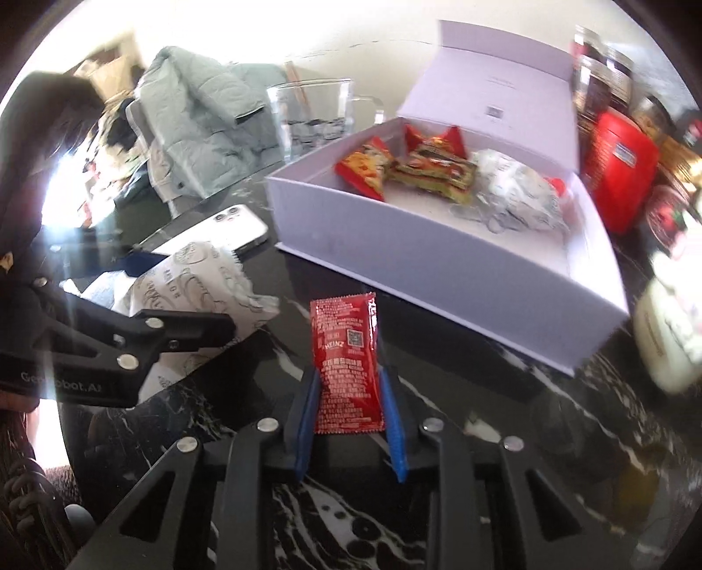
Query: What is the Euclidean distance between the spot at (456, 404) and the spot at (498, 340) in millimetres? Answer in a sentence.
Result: The actual distance between the spot at (456, 404) and the spot at (498, 340) is close to 48mm.
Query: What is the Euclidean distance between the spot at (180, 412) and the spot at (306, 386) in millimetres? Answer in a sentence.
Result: The actual distance between the spot at (180, 412) and the spot at (306, 386) is close to 84mm.
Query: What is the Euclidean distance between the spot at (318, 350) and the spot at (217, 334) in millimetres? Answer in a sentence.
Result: The actual distance between the spot at (318, 350) and the spot at (217, 334) is close to 52mm.
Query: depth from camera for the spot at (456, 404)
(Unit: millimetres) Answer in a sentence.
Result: In this image, the depth of the spot at (456, 404) is roughly 121mm.
